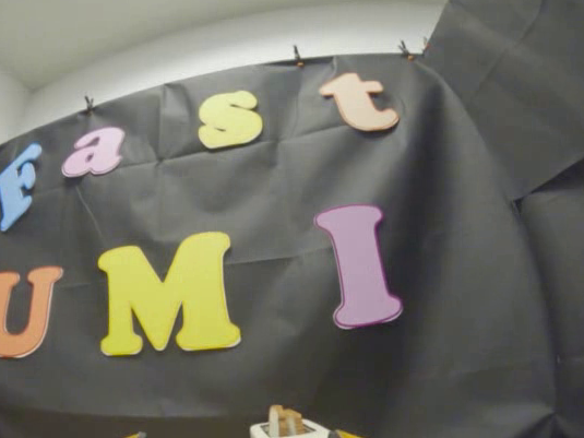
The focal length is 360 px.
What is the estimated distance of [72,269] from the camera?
33.44 inches

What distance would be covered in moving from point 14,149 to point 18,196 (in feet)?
1.163

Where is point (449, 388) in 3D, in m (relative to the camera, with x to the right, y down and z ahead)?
(0.372, 0.392, 0.668)

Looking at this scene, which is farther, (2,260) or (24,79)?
(24,79)

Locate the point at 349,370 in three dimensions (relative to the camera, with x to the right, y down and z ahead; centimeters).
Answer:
(13.7, 35.9, 70.7)

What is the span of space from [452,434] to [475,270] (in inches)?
16.81

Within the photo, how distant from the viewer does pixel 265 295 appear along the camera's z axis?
77.9cm

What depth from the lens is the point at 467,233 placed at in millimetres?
823

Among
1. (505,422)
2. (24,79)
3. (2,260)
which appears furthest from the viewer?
(24,79)

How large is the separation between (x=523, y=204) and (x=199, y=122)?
0.976 m

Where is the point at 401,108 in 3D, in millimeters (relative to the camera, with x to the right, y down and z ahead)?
(348, -409, 1063)

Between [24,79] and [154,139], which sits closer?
[154,139]

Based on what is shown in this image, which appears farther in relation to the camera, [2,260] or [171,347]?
[2,260]

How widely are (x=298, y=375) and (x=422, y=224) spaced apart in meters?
0.505

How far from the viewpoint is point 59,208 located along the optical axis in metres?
0.974

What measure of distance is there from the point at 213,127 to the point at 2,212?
82.0cm

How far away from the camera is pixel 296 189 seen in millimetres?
947

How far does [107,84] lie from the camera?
2.080 meters

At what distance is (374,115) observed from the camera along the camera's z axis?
3.478 ft

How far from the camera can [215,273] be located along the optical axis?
0.813 meters

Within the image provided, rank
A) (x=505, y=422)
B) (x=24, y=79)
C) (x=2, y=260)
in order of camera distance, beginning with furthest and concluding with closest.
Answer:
1. (x=24, y=79)
2. (x=2, y=260)
3. (x=505, y=422)

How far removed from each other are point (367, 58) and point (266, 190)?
30.81 inches

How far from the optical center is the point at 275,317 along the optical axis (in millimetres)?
750
